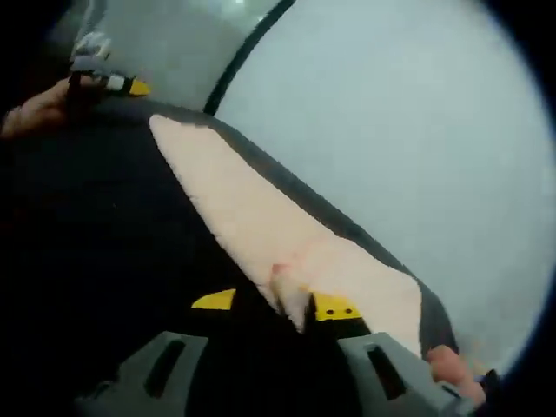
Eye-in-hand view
point (x=187, y=232) observed depth - 14.8 centimeters
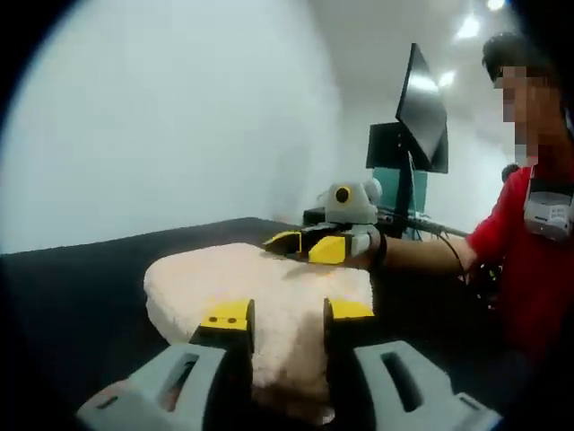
point (x=172, y=249) observed depth - 28.7 centimeters
